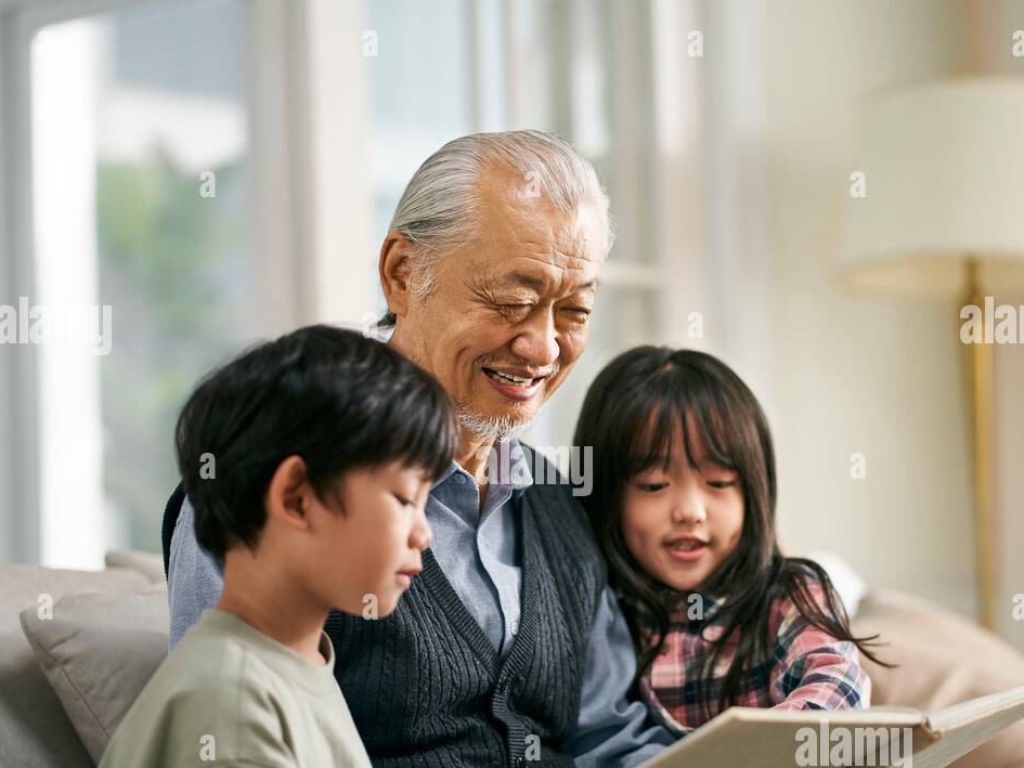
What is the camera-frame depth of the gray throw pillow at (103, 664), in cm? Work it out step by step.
Edges: (96, 590), (96, 764)
Physical size across the view: about 16.3 cm
Size in pixels = 764 - 590 = 174 px
Focal length: about 1530 px
Distance = focal length * physical size / size in pixels = 1530 * 16.3 / 174 = 143.3 cm
